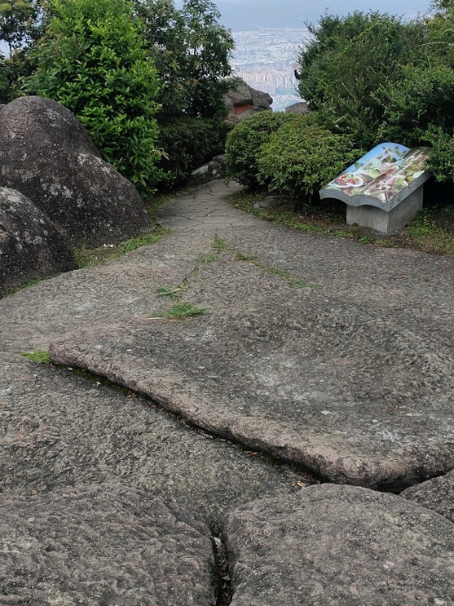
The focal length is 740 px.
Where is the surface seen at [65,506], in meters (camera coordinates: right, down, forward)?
(-0.58, 0.73, 2.68)

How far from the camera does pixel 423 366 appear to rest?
405cm

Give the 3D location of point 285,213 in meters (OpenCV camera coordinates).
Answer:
(0.70, -1.08, 8.95)

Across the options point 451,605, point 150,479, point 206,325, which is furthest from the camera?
point 206,325

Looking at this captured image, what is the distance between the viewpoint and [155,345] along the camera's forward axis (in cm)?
428

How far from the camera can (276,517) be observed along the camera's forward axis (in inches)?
101

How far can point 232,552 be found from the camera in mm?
2478

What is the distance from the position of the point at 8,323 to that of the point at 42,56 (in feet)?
17.0

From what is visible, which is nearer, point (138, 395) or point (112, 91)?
point (138, 395)

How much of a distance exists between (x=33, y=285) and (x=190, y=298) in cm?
144

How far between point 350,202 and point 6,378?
4884mm

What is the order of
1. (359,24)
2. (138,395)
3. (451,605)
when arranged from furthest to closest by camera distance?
(359,24)
(138,395)
(451,605)

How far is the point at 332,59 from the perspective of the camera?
11.0m

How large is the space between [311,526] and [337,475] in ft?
1.95

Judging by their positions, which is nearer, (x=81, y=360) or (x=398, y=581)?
(x=398, y=581)

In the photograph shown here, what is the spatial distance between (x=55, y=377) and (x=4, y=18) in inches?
477

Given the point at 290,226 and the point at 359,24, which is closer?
the point at 290,226

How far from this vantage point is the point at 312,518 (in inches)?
99.2

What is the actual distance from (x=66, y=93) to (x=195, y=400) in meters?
6.10

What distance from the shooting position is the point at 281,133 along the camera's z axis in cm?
923

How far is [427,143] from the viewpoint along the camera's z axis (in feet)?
27.1

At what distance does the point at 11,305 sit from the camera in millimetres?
5476

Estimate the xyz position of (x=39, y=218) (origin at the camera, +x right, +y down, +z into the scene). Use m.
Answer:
(-1.64, -0.73, 6.42)
